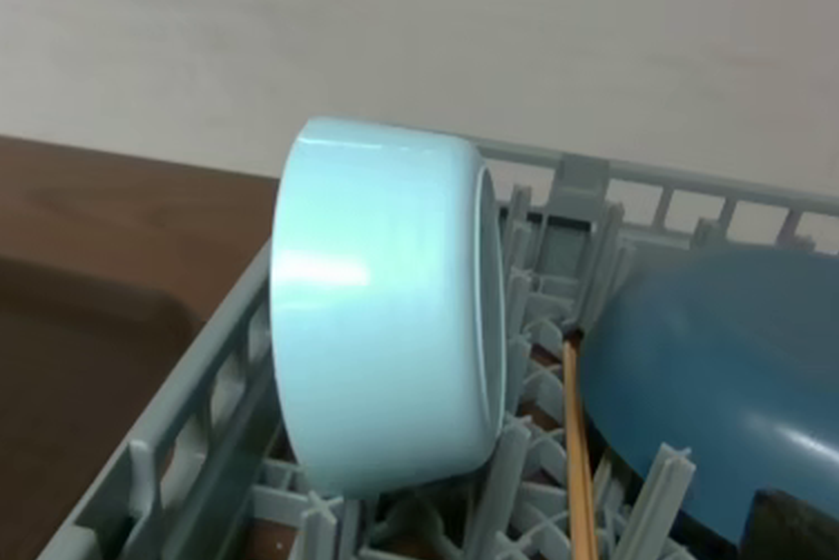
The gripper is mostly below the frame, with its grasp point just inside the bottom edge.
### Is the white bowl at column 393, row 309 positioned less than 0.04 m from the arm's fingertips? Reply YES or NO.
NO

